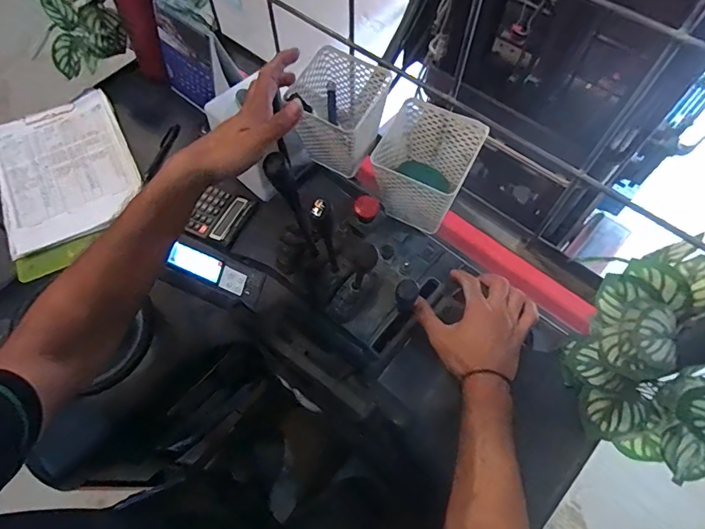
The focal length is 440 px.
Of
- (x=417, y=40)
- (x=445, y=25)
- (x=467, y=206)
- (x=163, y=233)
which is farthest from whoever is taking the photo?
(x=417, y=40)

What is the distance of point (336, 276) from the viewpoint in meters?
0.627

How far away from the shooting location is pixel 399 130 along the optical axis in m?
0.625

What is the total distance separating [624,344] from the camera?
18.42 inches

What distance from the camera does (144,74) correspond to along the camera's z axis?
91.9cm

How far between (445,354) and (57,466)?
0.618 meters

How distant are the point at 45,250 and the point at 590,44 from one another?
5.445 feet

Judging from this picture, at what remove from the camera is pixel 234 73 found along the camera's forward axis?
0.776 metres

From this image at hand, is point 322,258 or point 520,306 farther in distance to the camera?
point 322,258

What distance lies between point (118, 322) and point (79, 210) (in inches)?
17.45

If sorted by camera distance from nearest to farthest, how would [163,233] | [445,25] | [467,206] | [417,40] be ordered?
[163,233], [467,206], [445,25], [417,40]

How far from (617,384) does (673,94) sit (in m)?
1.209

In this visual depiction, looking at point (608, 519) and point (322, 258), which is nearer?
point (322, 258)

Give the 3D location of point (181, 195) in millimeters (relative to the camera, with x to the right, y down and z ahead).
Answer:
(-174, -69, 444)

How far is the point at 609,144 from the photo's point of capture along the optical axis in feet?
4.954

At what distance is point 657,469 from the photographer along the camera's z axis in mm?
1756

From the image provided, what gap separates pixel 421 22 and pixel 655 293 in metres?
1.539

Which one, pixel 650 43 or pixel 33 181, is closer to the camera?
pixel 33 181

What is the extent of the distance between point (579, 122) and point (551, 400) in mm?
1339

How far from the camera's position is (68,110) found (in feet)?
2.817

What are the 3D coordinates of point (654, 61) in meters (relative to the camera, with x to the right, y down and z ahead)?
(0.938, -0.632, 1.426)

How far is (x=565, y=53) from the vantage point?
5.042 feet

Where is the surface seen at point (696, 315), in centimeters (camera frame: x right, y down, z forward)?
(35.8, 5.3, 47.7)
